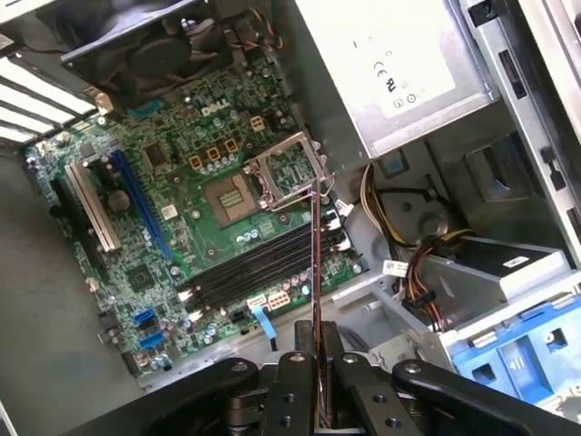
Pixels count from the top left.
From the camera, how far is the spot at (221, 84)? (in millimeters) 336 millimeters
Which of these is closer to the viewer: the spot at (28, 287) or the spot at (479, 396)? the spot at (479, 396)
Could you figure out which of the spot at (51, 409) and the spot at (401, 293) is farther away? the spot at (401, 293)
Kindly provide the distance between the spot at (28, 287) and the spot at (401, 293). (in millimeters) 306 millimeters
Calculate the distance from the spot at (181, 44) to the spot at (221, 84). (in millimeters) 103 millimeters
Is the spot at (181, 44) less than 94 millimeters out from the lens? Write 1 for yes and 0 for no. 0
